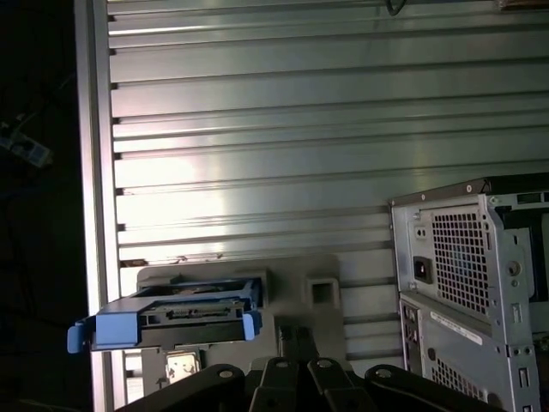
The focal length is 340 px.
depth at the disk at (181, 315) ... 21.6 centimeters.
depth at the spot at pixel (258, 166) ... 37.8 centimeters.
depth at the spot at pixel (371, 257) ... 37.6 centimeters.
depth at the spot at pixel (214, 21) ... 38.5 centimeters.
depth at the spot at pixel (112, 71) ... 37.9 centimeters.
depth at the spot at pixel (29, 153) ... 118.5 centimeters.
